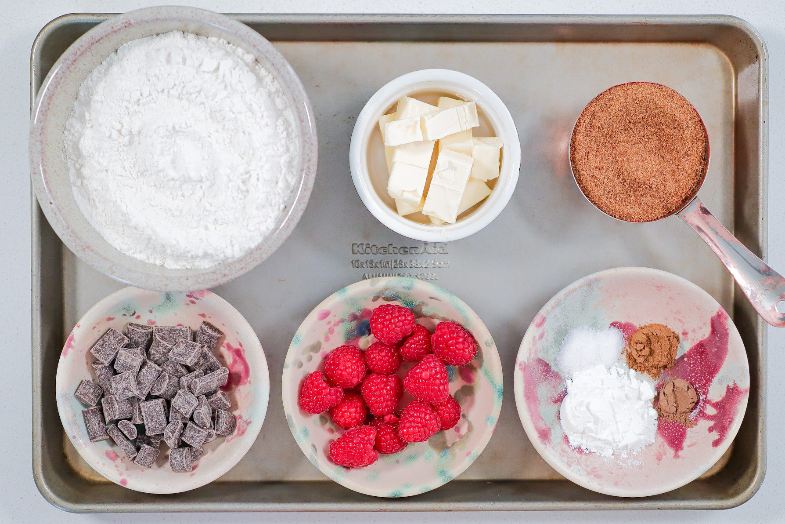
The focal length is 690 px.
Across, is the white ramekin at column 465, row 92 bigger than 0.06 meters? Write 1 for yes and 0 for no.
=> 1
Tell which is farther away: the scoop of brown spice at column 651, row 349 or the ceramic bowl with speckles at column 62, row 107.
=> the scoop of brown spice
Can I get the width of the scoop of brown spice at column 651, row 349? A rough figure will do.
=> 0.03 meters
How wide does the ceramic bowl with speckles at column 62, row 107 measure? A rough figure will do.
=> 0.14 meters
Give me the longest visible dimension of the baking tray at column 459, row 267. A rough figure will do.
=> 0.45 meters
